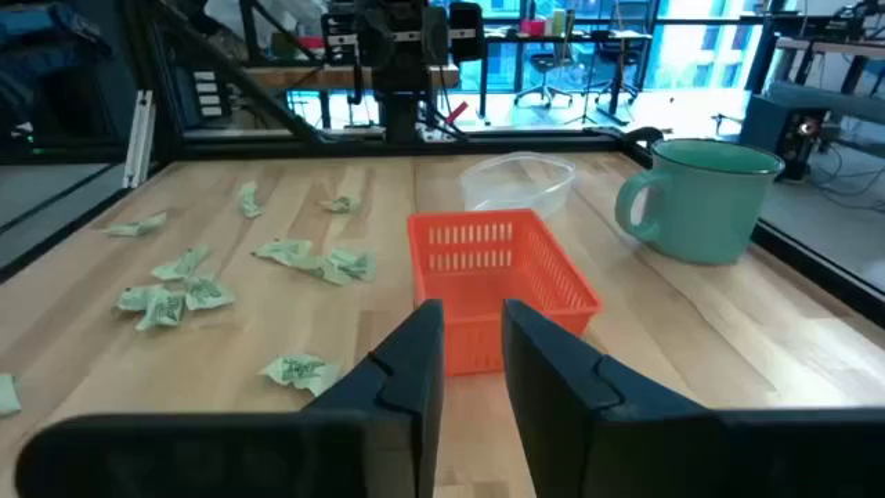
- In this image, is the green cup at <703, 198> narrower than 80 mm?
- No.
- distance from the red tray at <498, 270> to the green cup at <703, 198>? Report lengths in millimetres.
- Around 191 mm.
